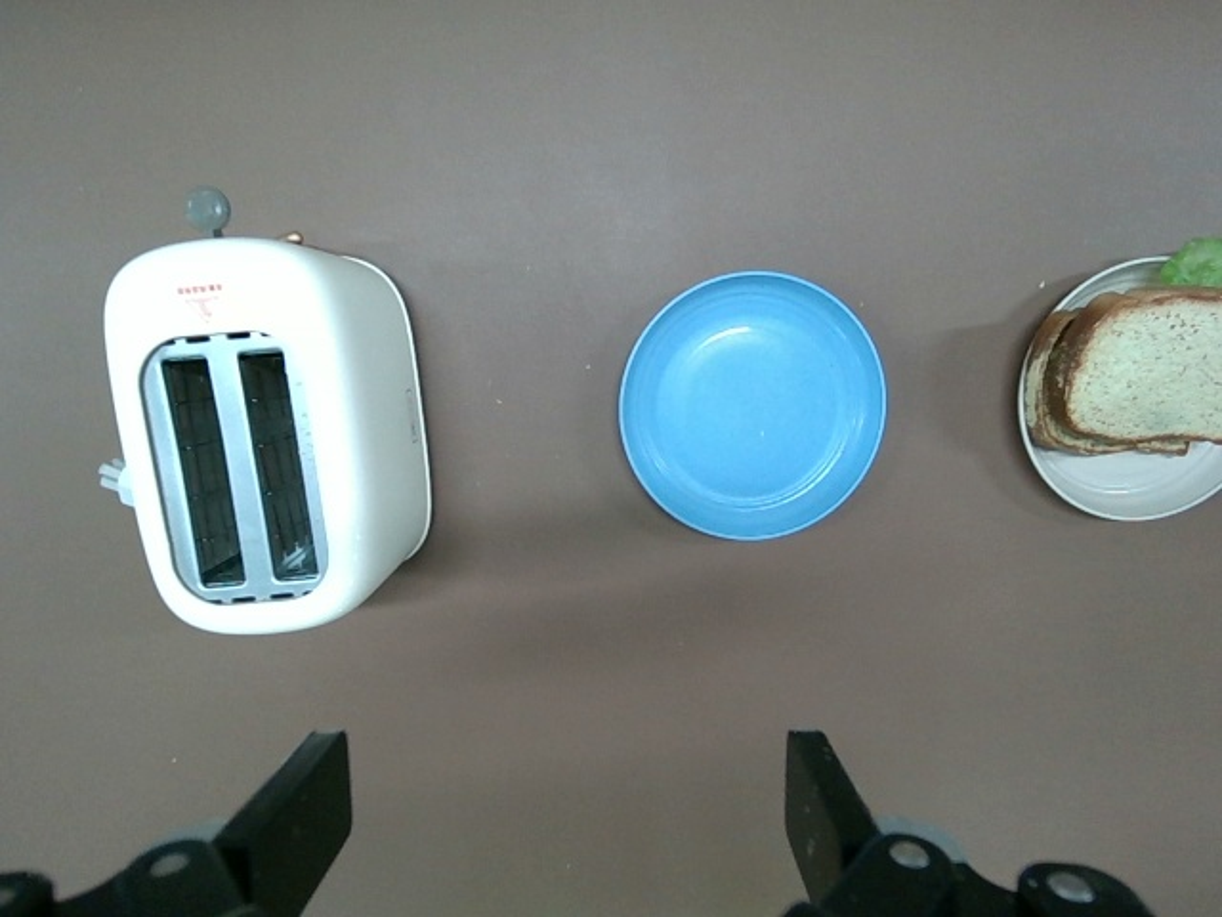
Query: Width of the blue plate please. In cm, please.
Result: 20.0 centimetres
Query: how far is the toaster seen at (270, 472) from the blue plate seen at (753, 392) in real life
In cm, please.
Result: 33.8 centimetres
